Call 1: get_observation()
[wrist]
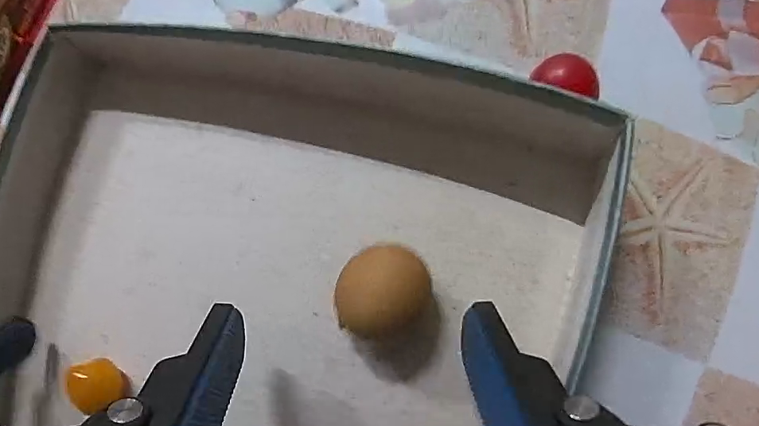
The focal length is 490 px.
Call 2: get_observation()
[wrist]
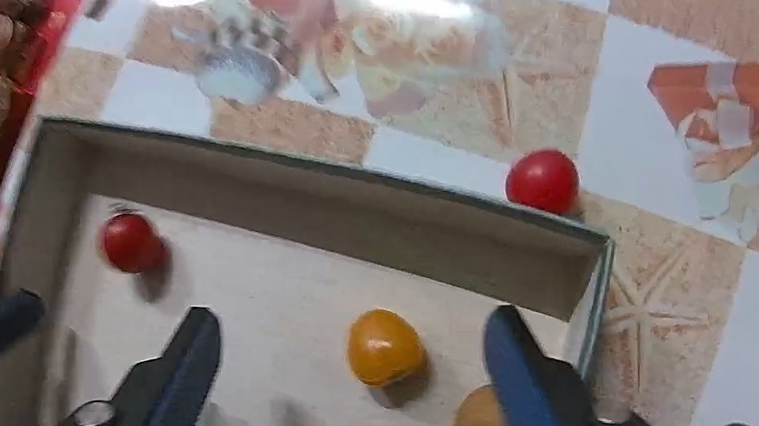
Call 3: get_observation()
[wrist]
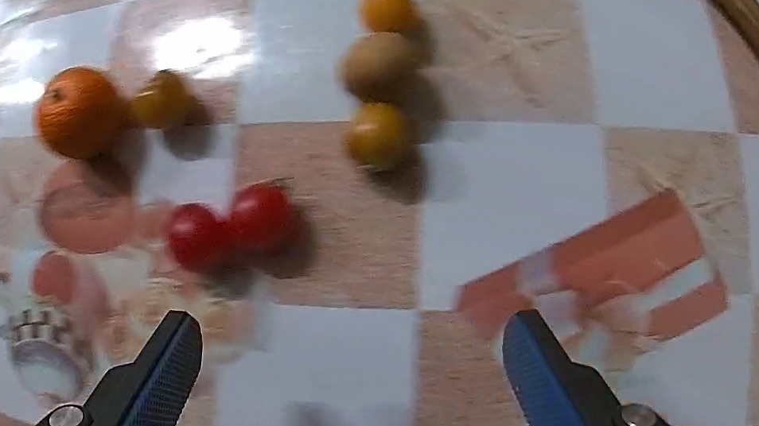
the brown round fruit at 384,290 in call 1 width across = 2.5 centimeters
